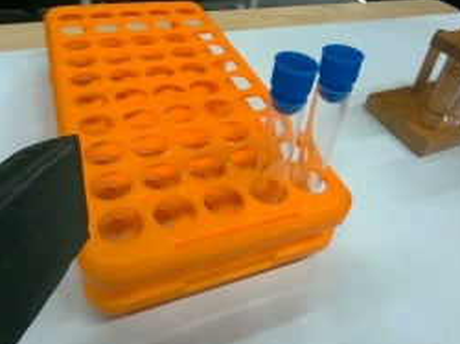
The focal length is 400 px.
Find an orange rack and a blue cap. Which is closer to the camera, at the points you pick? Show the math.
Orange rack: pixel (161, 94), depth ~ 24.3 cm
Blue cap: pixel (293, 76), depth ~ 13.9 cm
Comparison: 13.9 < 24.3
Closer: blue cap
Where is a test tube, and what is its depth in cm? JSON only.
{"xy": [343, 57], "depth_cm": 15.3}
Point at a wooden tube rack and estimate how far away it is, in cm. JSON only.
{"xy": [407, 107], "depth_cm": 32.3}
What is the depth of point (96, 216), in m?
0.162
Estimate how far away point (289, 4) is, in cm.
219.9
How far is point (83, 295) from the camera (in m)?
0.186
